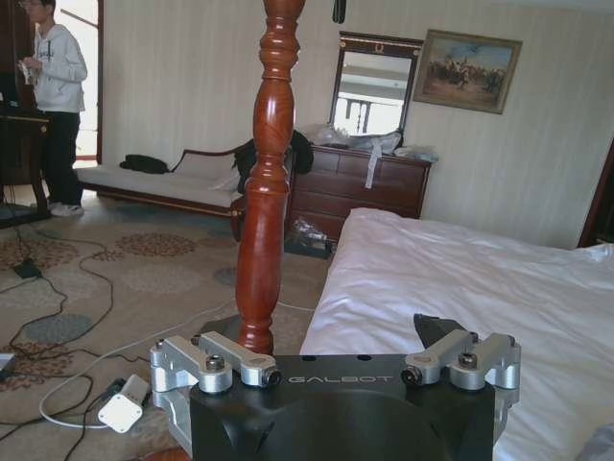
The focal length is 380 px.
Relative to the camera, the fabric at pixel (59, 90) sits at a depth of 2.97 metres.
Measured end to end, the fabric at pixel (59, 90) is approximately 0.63 metres.
